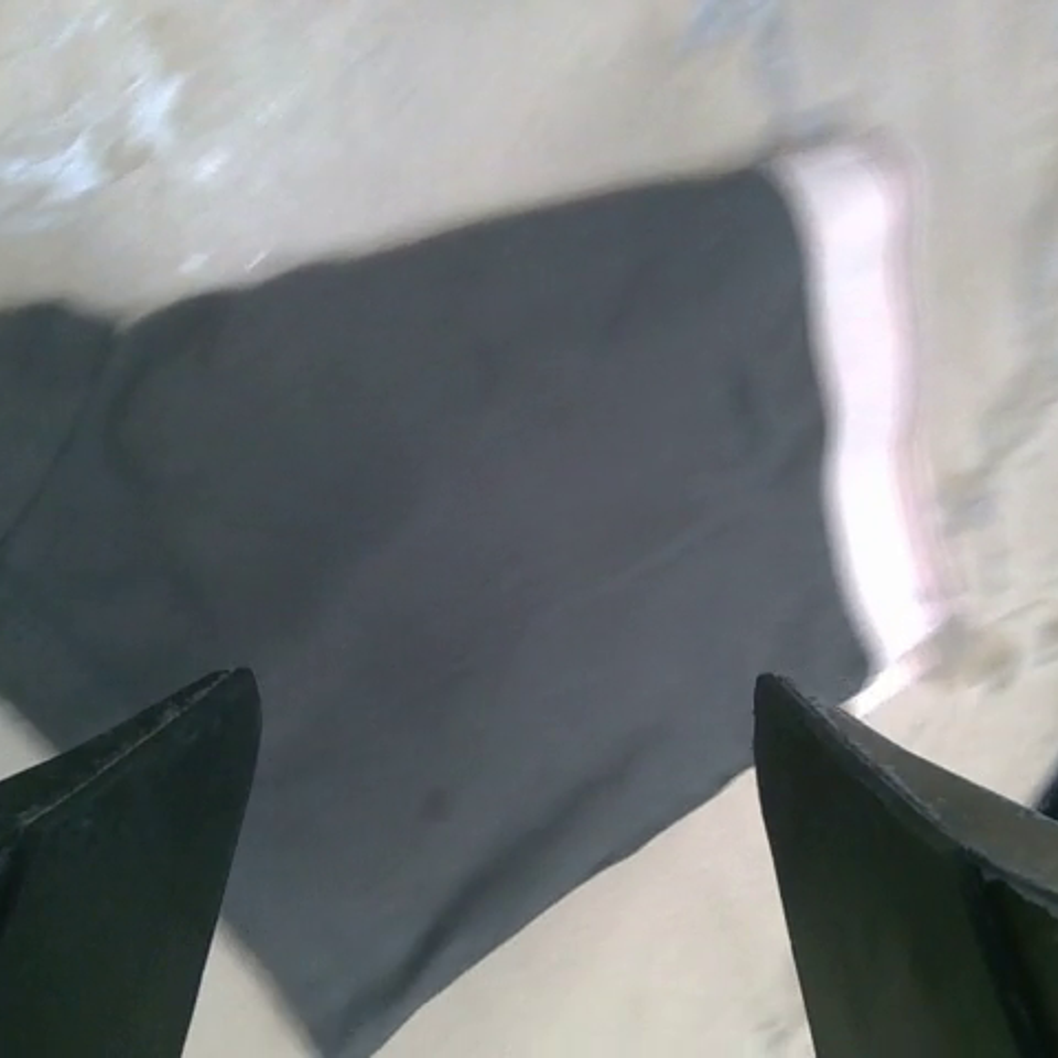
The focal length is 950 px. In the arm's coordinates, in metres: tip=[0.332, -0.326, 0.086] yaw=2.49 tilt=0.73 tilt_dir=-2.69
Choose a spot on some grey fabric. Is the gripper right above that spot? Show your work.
Grey fabric: at (417, 479)
Spot straight below the gripper: (389, 576)
Offset right in the picture ~ 0.007 m
Offset up in the picture ~ 0.023 m
Picture right, in the arm's axes = (cos(yaw), sin(yaw)) = (cos(2.49), sin(2.49)) = (-0.795, 0.606)
Picture up, in the arm's axes = (-sin(yaw), cos(yaw)) = (-0.606, -0.795)
Move = offset right * picture right + offset up * picture up = 0.007 * (-0.795, 0.606) + 0.023 * (-0.606, -0.795) = (-0.020, -0.014) m
New position = tip + move = (0.332, -0.326) + (-0.020, -0.014) = (0.312, -0.340) m
Length of the move = sqrt((-0.020)**2 + (-0.014)**2) = 0.024 m
Lined up (within 0.02 m)? 0.024 >= 0.02, so no
